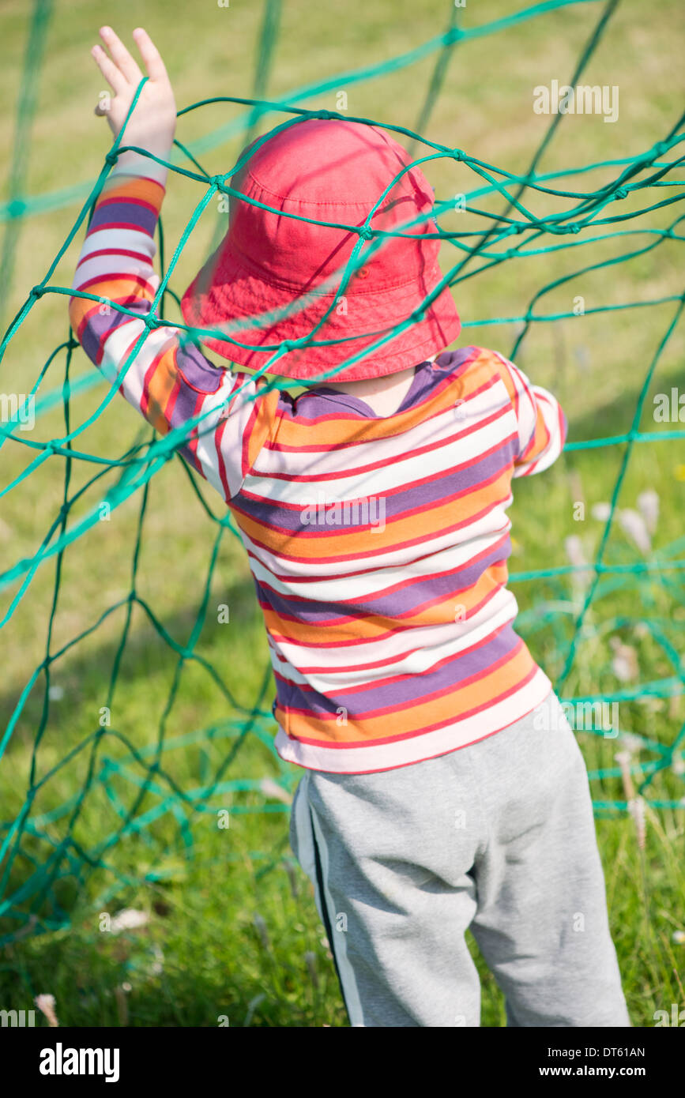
The straight-line distance between the grey sweatpants @ (464, 878) and the red bucket hat @ (321, 257) is 55 cm.
The camera is separated from point (379, 294) by 127 cm.
By my estimate, the striped long sleeve shirt is 128 cm from the camera.
Straight-line distance, point (379, 294) to the young girl @ (369, 558): 22 cm.
The red bucket hat has a depth from the camera of 124 cm.
The distance from the camera to the young girl is 128 cm.
Looking through the camera, the grey sweatpants are about 138 cm away.
